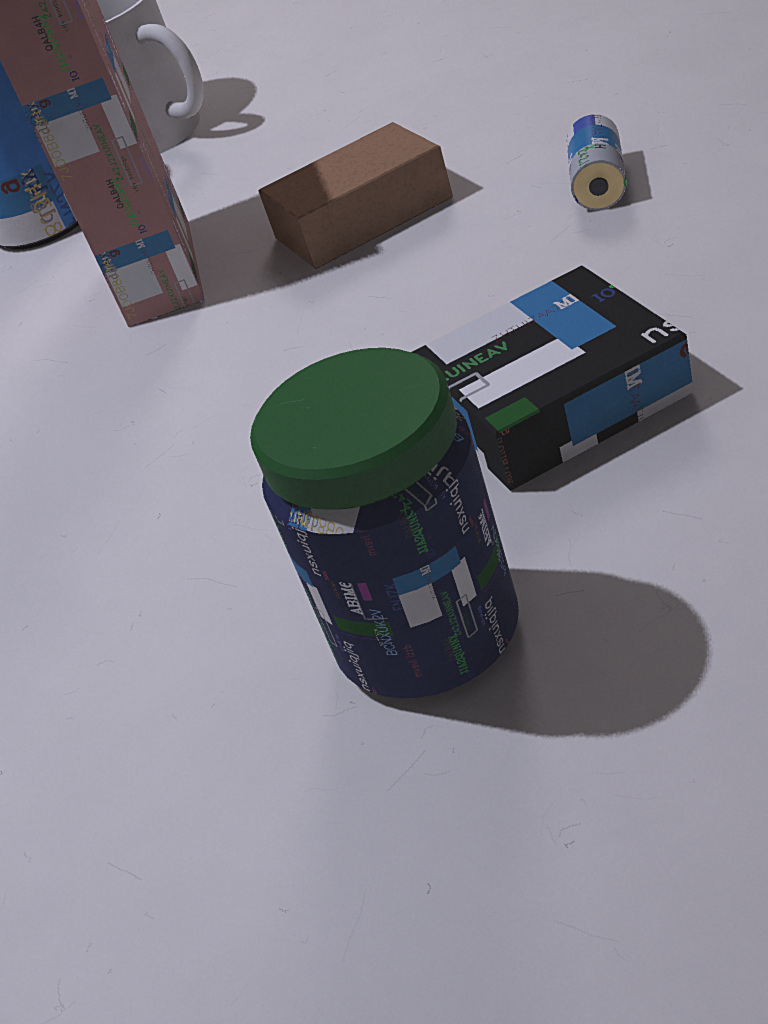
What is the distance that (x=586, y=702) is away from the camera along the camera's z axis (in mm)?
372

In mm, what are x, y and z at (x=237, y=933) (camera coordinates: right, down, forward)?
(-41, 119, 344)

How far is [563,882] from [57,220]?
0.53 meters

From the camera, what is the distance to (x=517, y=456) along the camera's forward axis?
44.4cm

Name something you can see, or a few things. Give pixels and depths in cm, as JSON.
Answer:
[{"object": "box", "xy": [356, 193], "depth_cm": 60.6}]

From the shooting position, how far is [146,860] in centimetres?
37.2

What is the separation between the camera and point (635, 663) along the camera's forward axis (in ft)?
1.24

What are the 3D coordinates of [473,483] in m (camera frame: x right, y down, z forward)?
(0.026, -0.008, 0.353)

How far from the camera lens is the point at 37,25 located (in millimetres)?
527

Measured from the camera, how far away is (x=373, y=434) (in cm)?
33.4

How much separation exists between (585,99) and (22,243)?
337mm

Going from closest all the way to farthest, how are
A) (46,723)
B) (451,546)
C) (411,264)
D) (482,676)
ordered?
(451,546), (482,676), (46,723), (411,264)

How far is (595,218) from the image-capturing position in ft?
1.91

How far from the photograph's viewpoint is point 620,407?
17.84 inches

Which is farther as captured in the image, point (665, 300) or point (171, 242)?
point (171, 242)

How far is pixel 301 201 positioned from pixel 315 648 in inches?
10.95

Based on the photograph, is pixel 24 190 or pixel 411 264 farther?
pixel 24 190

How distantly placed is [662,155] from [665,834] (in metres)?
0.39
